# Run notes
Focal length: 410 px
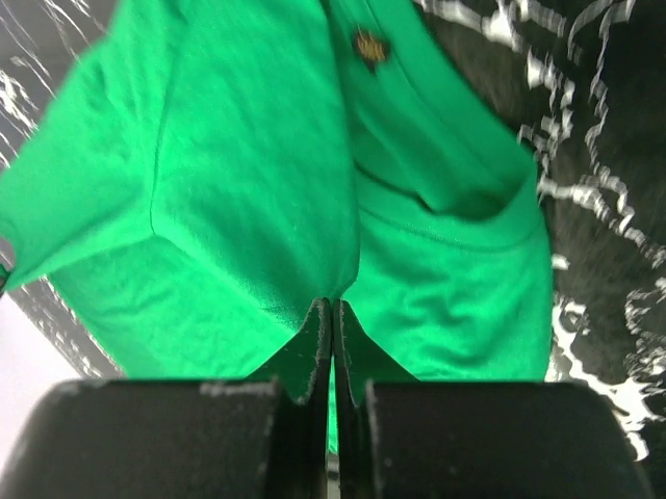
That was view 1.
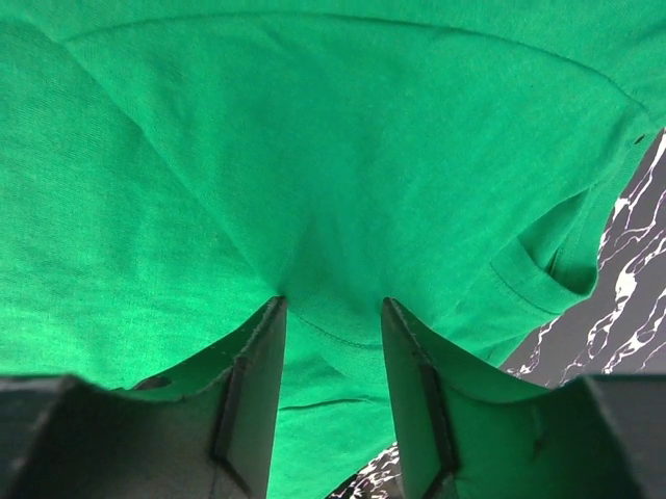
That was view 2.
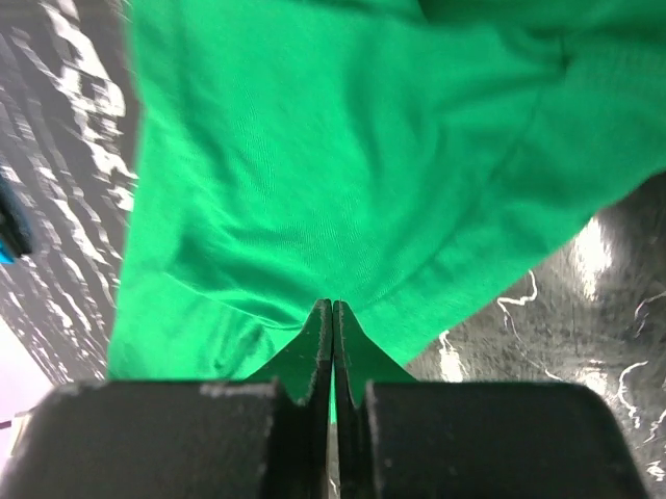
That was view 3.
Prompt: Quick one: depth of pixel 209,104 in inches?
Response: 7.4

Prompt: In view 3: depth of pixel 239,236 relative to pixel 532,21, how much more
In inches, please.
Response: 4.0

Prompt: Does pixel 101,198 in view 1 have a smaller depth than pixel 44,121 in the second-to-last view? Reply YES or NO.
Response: NO

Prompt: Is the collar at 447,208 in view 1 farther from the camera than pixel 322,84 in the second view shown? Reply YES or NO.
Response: YES

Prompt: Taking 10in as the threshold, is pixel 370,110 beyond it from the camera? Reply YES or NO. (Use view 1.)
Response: NO

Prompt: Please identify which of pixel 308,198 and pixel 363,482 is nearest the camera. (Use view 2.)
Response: pixel 308,198

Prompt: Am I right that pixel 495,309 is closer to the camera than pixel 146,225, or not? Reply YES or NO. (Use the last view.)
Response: YES

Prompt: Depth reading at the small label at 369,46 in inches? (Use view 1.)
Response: 6.5

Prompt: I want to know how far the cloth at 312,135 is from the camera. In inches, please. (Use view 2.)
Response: 5.2

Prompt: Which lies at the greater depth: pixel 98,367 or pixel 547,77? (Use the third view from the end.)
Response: pixel 98,367

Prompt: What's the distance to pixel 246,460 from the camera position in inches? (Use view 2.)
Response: 3.2

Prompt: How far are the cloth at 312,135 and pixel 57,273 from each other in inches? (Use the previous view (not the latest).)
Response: 3.9

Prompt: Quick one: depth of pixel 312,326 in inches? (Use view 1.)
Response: 4.5

